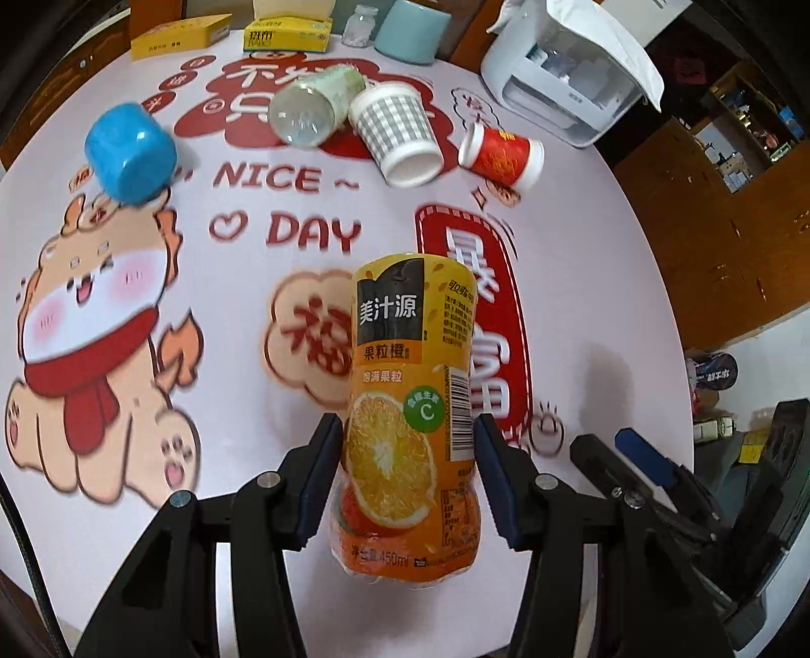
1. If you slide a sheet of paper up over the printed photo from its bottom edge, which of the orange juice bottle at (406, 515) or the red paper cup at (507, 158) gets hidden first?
the orange juice bottle
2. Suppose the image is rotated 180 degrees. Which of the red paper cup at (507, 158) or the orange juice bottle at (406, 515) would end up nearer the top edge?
the orange juice bottle
